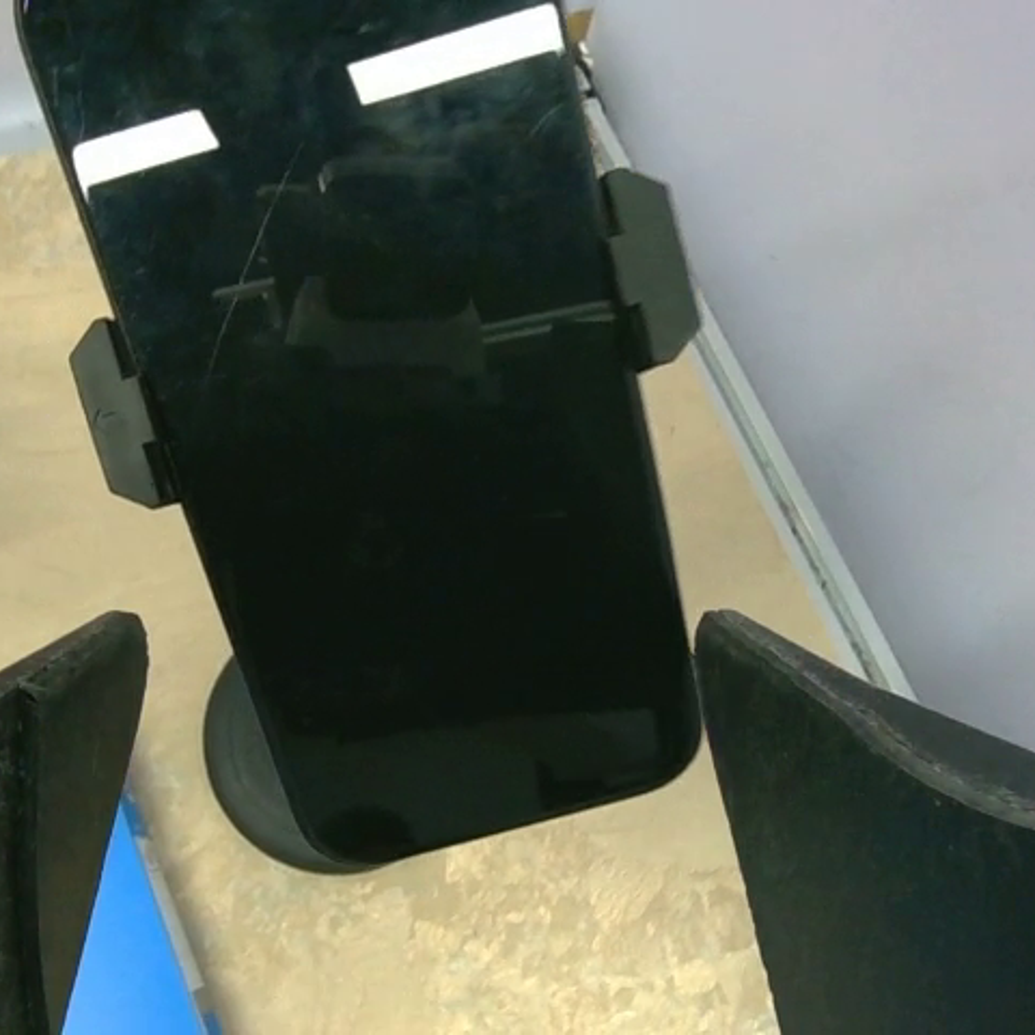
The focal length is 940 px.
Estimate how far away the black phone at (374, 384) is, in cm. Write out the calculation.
Real size: about 7.0 cm
Endpoints: (155, 444), (623, 318)
Size in pixels = sqrt((623 - 155)^2 + (444 - 318)^2) = 485 px
Distance = focal length * real size / size in pixels = 940 * 7.0 / 485 = 13.6 cm
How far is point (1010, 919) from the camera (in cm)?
6.9
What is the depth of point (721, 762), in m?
0.139
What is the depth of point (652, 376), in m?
0.488
